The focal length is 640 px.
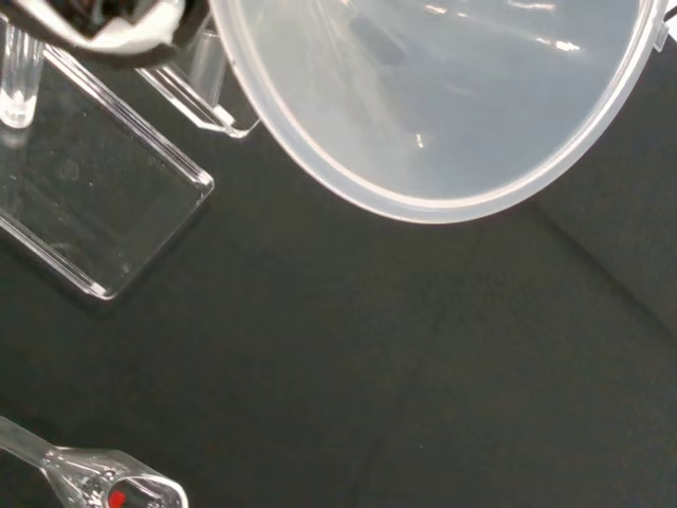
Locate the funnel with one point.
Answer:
(444, 101)

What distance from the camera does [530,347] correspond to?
479 millimetres

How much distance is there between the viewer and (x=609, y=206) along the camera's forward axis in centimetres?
56.9

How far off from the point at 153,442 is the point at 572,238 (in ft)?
1.20

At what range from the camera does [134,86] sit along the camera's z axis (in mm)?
382

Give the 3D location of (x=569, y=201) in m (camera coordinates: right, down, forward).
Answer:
(0.192, -0.045, 0.546)

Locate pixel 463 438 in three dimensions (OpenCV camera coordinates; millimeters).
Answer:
(81, 121, 428)

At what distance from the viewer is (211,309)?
0.37 m

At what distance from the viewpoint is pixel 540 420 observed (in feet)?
1.52

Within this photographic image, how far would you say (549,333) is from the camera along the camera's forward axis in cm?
49.2

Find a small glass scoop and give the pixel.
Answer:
(96, 482)

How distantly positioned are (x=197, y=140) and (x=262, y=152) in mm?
42

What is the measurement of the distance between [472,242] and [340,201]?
0.11m

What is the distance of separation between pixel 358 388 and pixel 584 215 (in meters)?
0.27

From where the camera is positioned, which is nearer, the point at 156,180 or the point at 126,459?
the point at 126,459

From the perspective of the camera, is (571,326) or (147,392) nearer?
(147,392)

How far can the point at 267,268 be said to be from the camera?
0.39m

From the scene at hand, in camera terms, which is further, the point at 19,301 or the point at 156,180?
the point at 156,180

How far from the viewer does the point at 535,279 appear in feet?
1.64
